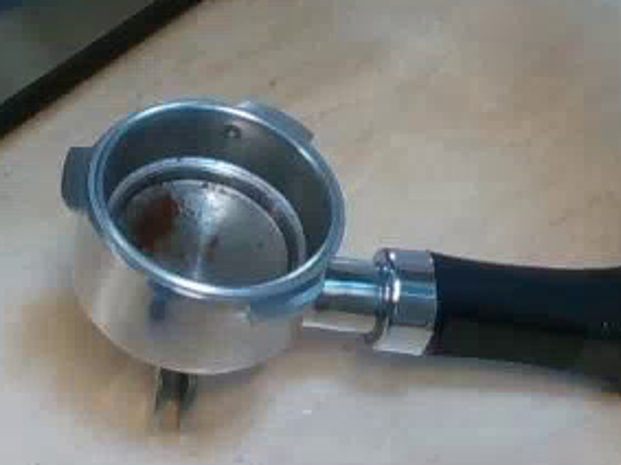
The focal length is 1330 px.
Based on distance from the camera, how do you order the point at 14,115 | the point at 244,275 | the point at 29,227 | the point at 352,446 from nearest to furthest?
the point at 244,275, the point at 352,446, the point at 29,227, the point at 14,115

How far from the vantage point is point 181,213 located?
31.7 cm

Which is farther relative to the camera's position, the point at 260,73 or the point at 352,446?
the point at 260,73

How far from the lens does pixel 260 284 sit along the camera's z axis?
0.283m

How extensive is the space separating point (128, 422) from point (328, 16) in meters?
0.168

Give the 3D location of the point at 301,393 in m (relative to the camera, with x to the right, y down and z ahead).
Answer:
(-0.002, 0.042, 0.344)

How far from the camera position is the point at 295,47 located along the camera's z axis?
1.403 ft

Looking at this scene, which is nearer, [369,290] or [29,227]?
[369,290]

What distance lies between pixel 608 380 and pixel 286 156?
104mm

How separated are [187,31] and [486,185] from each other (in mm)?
108

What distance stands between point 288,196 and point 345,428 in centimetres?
6.3

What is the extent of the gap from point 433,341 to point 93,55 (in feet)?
0.502

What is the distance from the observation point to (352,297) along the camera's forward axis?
0.324 m

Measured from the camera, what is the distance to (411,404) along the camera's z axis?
0.346 meters

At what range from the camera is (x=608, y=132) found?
0.420 meters

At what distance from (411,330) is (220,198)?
0.056 metres

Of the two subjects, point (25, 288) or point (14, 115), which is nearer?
point (25, 288)

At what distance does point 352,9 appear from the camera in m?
0.442

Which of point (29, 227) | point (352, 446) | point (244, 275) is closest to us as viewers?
point (244, 275)

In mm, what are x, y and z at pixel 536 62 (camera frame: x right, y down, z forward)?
(73, -55, 437)

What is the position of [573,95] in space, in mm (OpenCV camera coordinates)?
(84, -44, 429)

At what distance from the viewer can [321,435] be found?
0.337 m

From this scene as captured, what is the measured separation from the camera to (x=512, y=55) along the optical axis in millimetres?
437
